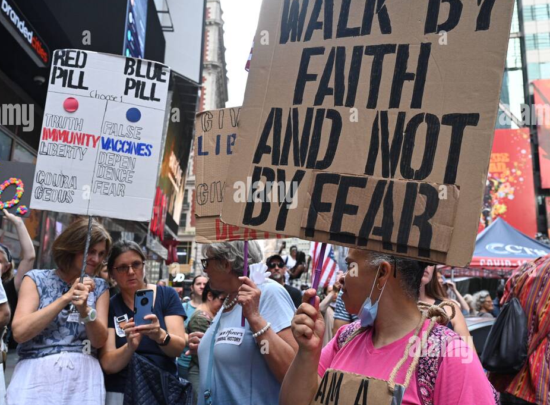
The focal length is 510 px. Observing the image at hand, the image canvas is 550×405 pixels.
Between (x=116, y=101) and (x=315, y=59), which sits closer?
(x=315, y=59)

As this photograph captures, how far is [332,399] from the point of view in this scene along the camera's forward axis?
1.88 meters

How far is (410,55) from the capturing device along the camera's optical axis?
6.78 ft

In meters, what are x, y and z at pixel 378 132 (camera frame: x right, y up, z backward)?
(0.41, 0.28, -2.05)

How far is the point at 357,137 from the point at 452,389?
1007 millimetres

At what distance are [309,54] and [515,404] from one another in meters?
2.77

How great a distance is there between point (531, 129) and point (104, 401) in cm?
4722

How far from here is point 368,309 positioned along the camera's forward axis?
6.72 feet

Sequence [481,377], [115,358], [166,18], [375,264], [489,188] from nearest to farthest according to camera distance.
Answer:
[481,377], [375,264], [115,358], [166,18], [489,188]

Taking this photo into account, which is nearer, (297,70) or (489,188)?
(297,70)

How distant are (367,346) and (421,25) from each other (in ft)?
4.33

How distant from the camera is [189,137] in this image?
98.5ft

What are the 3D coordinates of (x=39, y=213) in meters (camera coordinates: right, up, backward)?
(-5.36, -0.26, -11.45)

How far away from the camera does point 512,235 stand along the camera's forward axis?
14535mm

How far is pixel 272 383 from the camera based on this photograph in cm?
281

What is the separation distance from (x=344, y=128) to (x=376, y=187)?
295 mm

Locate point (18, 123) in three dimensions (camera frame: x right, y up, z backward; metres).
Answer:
(-5.28, 1.61, -10.39)

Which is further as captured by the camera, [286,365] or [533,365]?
[533,365]

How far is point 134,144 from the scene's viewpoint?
388 cm

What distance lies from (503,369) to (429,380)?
77.9 inches

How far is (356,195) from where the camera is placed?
203 cm

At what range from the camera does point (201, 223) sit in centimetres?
319

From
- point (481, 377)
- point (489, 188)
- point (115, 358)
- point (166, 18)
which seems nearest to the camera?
point (481, 377)
